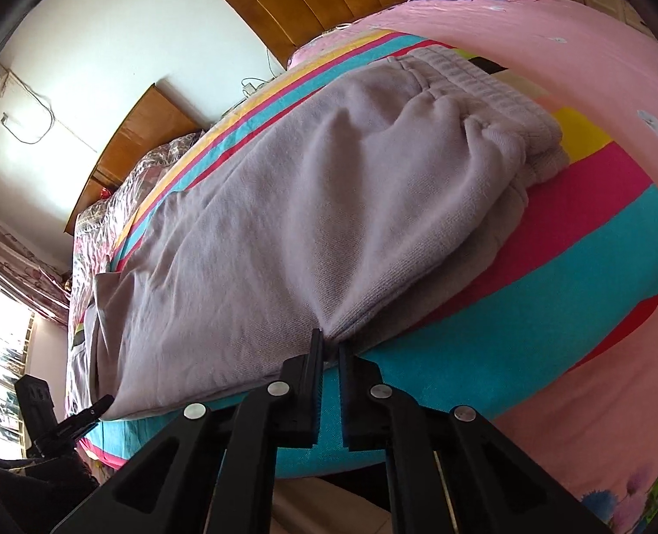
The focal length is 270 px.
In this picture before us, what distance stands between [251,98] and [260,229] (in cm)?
41.0

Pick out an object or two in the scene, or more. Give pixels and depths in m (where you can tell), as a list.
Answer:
- ribbed waistband [487,86]: 0.122 m
- window [7,363]

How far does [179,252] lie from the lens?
9.57 inches

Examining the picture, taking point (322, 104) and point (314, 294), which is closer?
point (314, 294)

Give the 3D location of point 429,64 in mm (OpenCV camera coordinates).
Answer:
(78, -161, 155)

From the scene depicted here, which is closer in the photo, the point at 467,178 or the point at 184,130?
the point at 467,178

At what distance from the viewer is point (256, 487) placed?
41 mm

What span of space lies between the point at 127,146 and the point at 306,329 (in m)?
1.87

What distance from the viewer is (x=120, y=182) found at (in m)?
1.39

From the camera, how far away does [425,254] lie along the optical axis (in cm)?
10.0

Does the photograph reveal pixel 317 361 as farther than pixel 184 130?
No

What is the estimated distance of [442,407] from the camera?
0.10 metres

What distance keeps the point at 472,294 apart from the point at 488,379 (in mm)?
40

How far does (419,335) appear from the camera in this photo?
0.12 metres

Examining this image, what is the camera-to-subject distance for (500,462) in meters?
0.04

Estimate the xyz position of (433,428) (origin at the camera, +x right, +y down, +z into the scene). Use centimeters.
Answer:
(3.1, 4.8, 6.4)

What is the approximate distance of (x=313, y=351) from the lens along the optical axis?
0.10 metres
